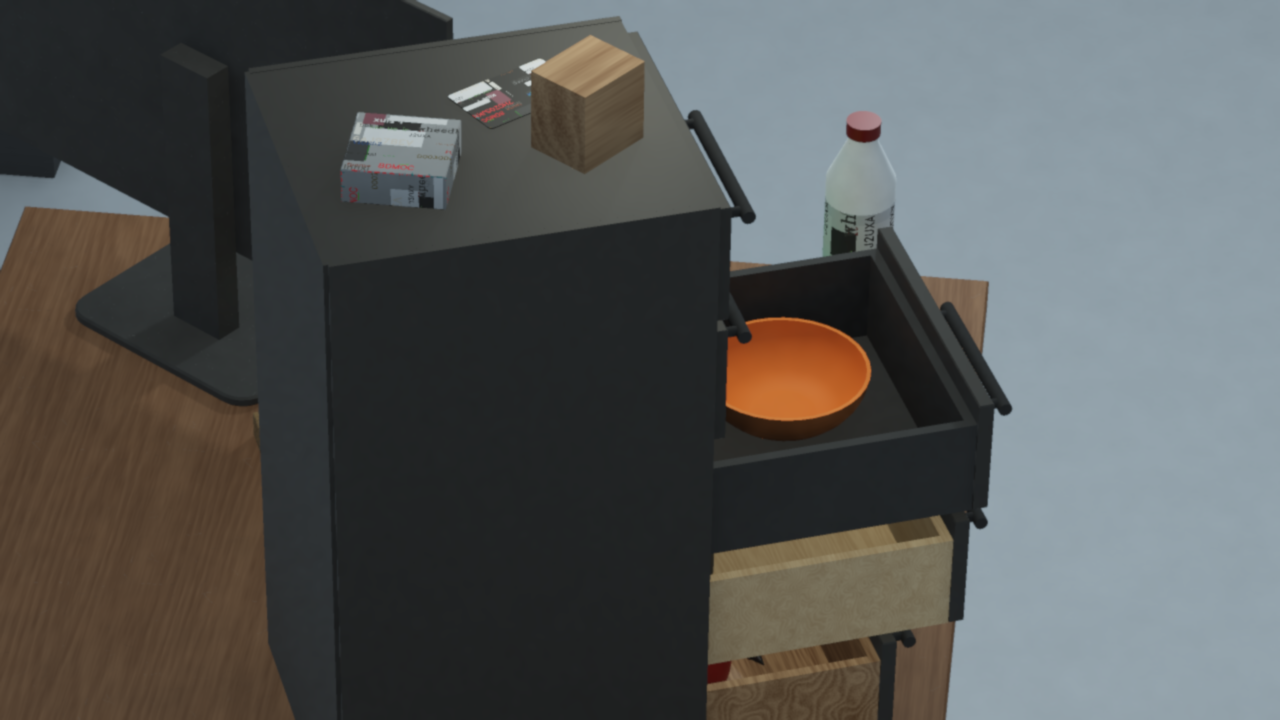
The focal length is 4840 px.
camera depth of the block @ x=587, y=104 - 343 centimeters
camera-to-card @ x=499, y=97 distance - 354 centimeters
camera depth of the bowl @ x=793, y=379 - 379 centimeters
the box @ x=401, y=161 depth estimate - 342 centimeters
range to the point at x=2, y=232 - 587 centimeters
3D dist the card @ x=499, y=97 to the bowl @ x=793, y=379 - 40 centimeters
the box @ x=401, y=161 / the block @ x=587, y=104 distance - 14 centimeters
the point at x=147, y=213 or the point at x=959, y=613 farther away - the point at x=147, y=213
